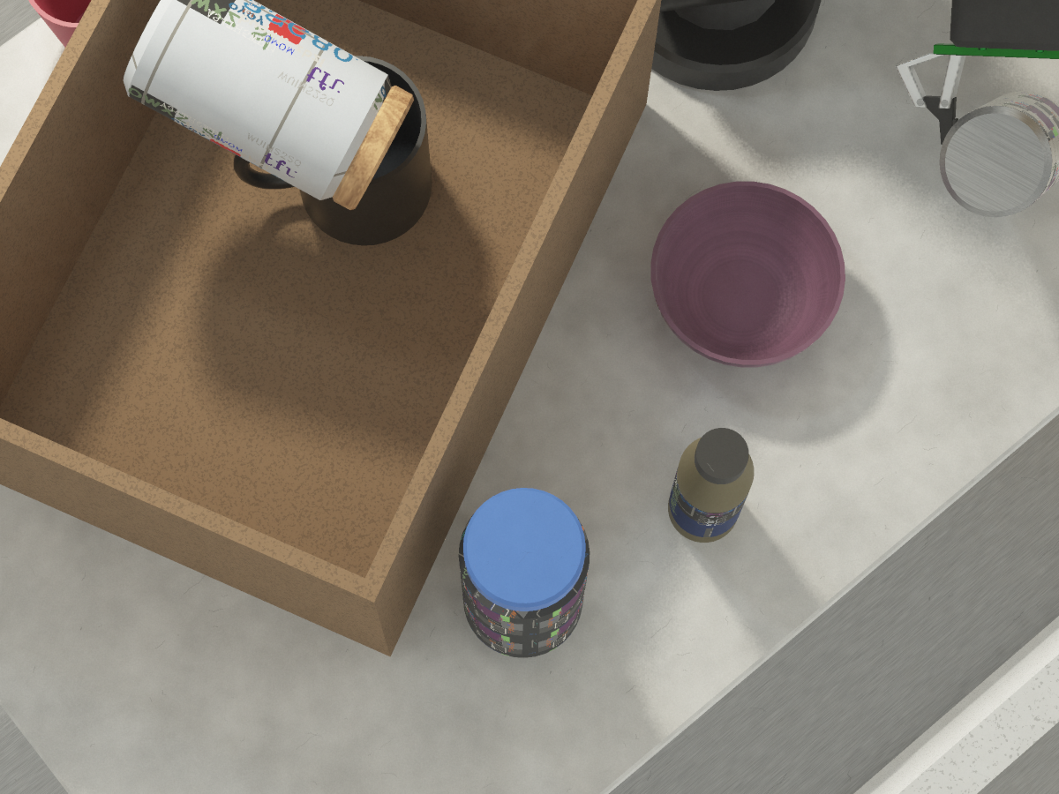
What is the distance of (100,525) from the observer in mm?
1375

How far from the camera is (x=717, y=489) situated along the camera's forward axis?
4.214 ft

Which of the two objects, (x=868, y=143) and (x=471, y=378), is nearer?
(x=471, y=378)

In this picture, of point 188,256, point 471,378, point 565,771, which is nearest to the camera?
point 471,378

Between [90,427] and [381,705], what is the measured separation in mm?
254

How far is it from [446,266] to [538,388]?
0.328 ft

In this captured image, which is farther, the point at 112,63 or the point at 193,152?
the point at 193,152

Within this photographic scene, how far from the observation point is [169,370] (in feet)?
4.639

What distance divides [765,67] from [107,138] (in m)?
0.423

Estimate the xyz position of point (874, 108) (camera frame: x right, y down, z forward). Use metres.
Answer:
(0.226, -0.189, 1.472)

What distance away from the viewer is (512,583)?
122.6 centimetres

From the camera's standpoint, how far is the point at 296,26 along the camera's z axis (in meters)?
1.286

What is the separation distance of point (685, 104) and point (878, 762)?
2.585 ft

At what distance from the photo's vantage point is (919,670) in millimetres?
2046

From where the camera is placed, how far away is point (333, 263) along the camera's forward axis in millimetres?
1435

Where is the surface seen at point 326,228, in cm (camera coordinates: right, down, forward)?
(-13.0, -10.8, 142.9)

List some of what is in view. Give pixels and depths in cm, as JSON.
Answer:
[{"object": "can", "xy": [1002, 154], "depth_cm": 131.9}, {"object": "bowl", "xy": [747, 273], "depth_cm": 143.4}]

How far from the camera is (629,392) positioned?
1.415 metres
